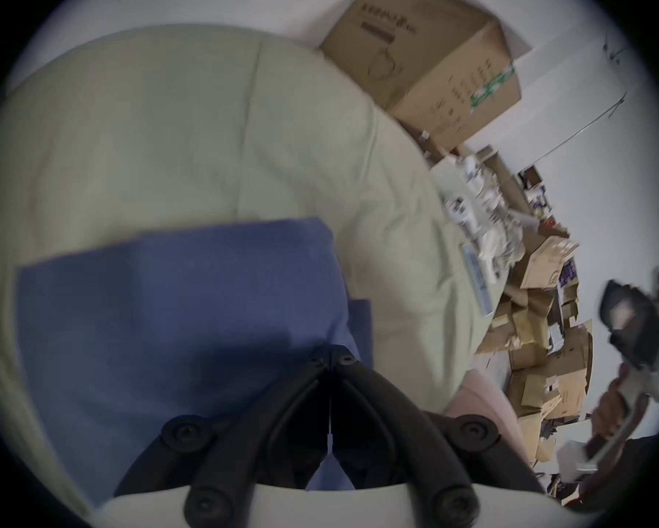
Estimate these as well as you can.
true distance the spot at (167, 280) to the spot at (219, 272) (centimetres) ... 3.5
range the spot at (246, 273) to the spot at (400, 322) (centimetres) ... 15.4
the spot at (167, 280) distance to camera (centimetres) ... 10.4
